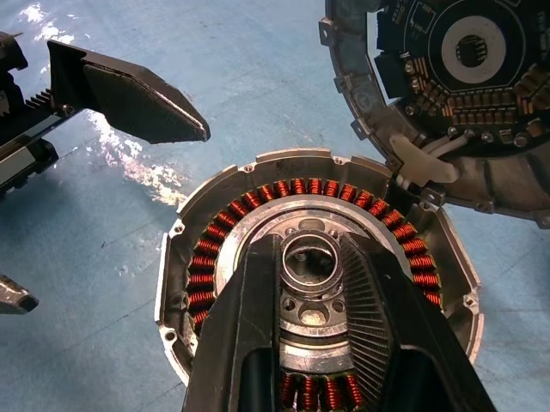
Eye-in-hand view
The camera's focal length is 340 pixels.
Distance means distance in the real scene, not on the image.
how far between the spot at (539, 39) and the spot at (269, 248)
Use a full sentence.

Taking depth into account, the spot at (539, 39) and the spot at (269, 248) are 7.1 centimetres apart.

how far between the spot at (186, 221) and the spot at (202, 218)
Use a full sentence.

Taking depth into account, the spot at (186, 221) and the spot at (202, 218) are 0.6 centimetres apart.

how far between the spot at (379, 53) and the spot at (425, 79)
Use a full sentence.

Taking depth into account, the spot at (379, 53) and the spot at (425, 79) are 1.6 centimetres apart.

What's the depth of the spot at (530, 163) in this frame? Use a full sentence.

The distance from the camera to the spot at (530, 163) comes out to 7.9 centimetres.

Estimate depth: the spot at (379, 53). Use a full sentence.

The distance from the camera to the spot at (379, 53) is 9.7 centimetres.

How far away from the viewer does the spot at (186, 221) sit? Use a full sentence.

Along the camera's viewing axis, the spot at (186, 221) is 11.4 centimetres out.

which is nearer, the spot at (539, 39) or the spot at (202, 218)
Use a full sentence.

In the depth comparison of the spot at (539, 39) and the spot at (202, 218), the closer one is the spot at (539, 39).

